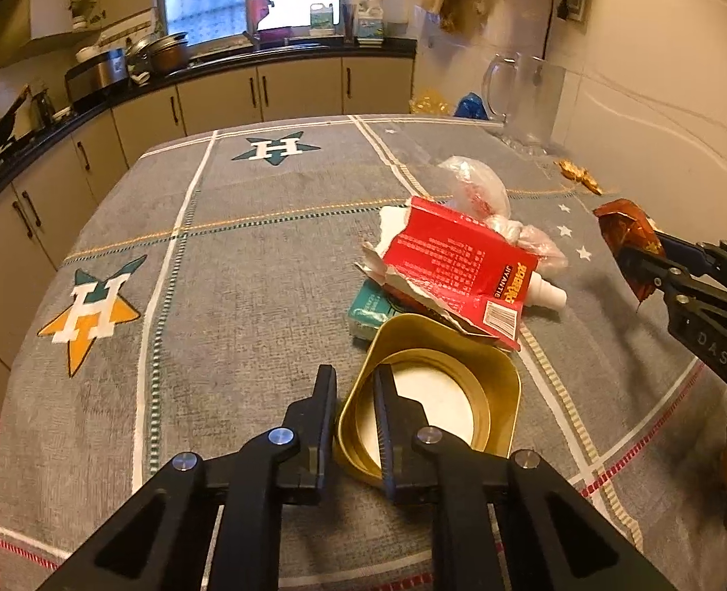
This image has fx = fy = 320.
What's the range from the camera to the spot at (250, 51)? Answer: 49.2 in.
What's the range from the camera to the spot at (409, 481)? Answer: 2.6 in.
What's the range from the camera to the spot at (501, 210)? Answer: 7.5 in.
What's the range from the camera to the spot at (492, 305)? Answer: 5.8 in.
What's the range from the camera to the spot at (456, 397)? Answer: 5.0 in.
